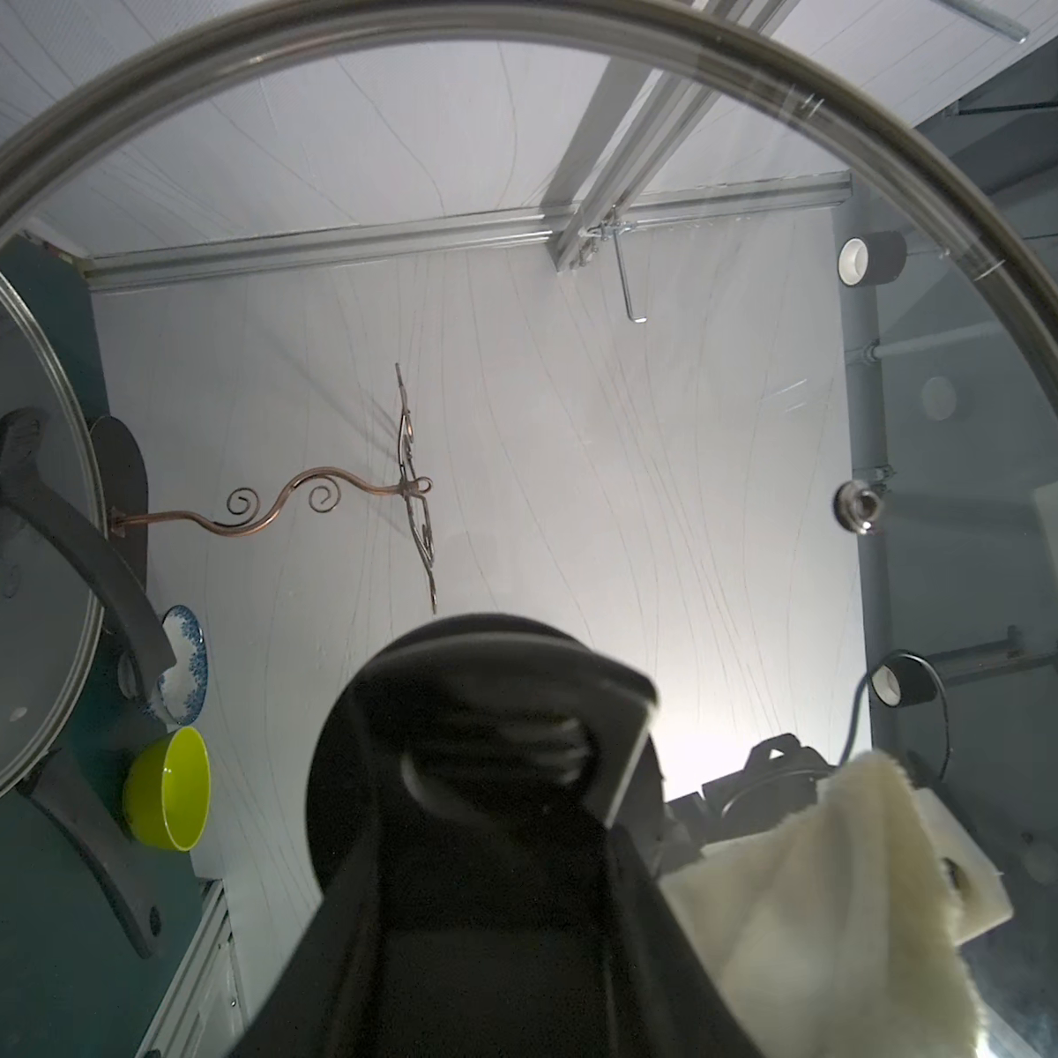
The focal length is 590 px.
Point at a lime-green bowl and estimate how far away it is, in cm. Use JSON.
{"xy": [164, 799], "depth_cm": 56.3}
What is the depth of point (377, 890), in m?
0.080
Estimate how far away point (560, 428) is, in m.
0.769
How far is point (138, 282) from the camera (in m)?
0.671
